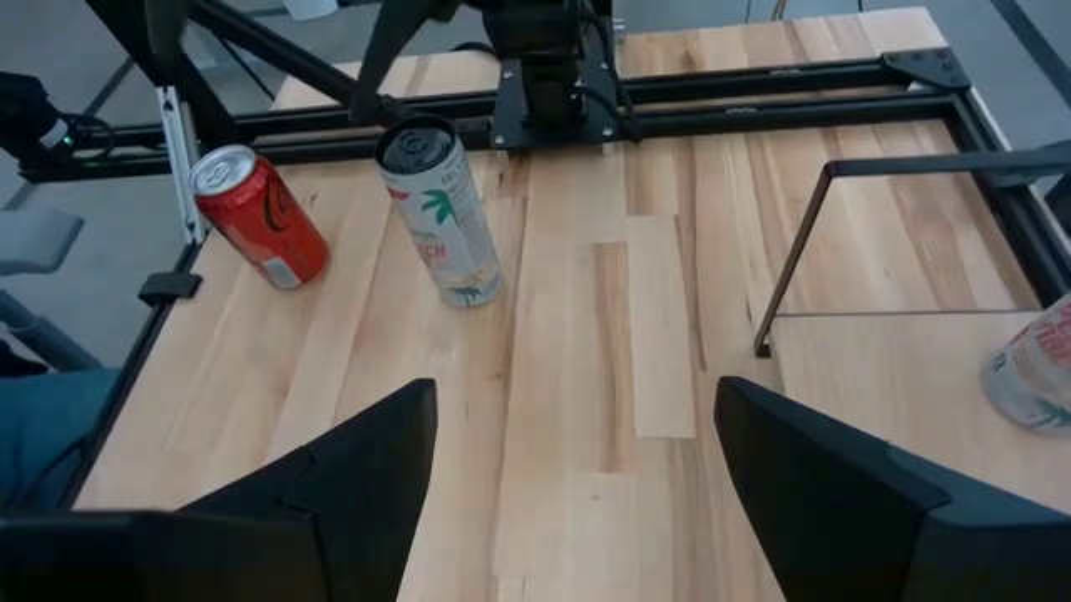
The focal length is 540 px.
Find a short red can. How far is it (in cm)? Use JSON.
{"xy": [260, 214], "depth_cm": 43.5}
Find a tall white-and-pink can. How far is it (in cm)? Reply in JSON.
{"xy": [439, 213], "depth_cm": 36.6}
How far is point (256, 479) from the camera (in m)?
0.065
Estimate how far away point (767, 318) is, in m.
0.367
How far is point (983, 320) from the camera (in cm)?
34.5
